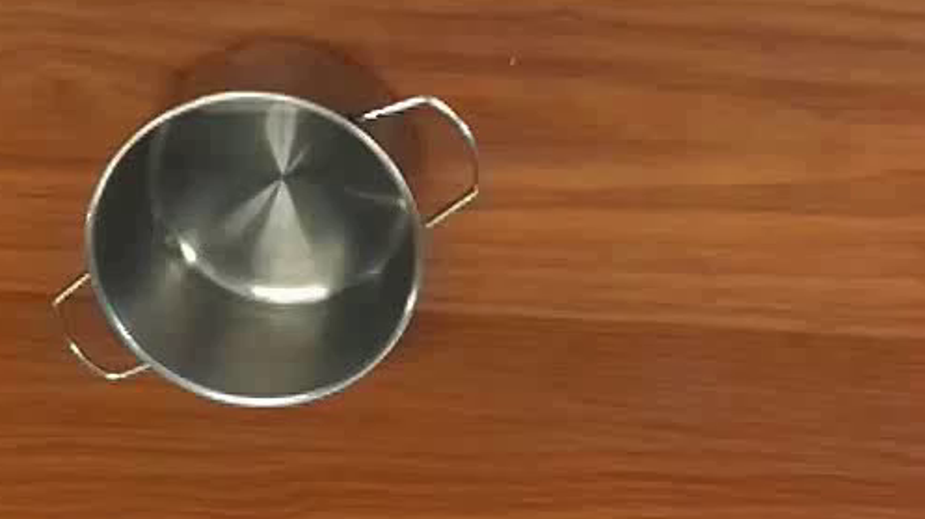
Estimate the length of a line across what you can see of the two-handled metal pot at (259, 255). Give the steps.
Real span ~ 9.5 cm
Opposite edges: (261, 406), (270, 94)
Apparent span = sqrt((270 - 261)**2 + (406 - 94)**2) = 312 px
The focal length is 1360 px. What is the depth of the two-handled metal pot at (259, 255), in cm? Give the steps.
Depth = focal length * real span / apparent span = 1360 * 9.5 / 312 = 41.4 cm
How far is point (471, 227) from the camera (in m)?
0.440
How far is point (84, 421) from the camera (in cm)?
49.8
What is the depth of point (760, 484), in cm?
47.4
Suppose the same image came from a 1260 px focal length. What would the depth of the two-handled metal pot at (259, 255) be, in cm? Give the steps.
Depth = focal length * real span / apparent span = 1260 * 9.5 / 312 = 38.4 cm
